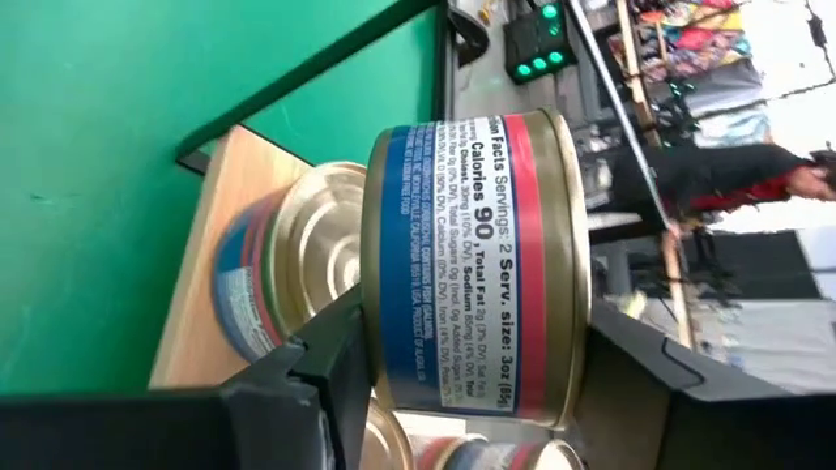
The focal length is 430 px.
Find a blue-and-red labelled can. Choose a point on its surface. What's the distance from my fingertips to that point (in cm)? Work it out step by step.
Where the fingertips would meet: at (459, 306), depth: about 10.9 cm
Blue-and-red labelled can: at (474, 240), depth: about 8.1 cm
Ahead = object depth - fingertip depth = 8.1 - 10.9 = -2.8 cm
Right of the fingertips: about 0.0 cm
Down from the fingertips: about -1.7 cm
Straight-line distance = sqrt(ahead^2 + right^2 + down^2) = sqrt((-2.8)^2 + 0.0^2 + (-1.7)^2) = 3.3 cm
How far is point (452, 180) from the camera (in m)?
0.084
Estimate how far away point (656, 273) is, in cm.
261.5
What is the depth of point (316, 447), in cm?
6.3
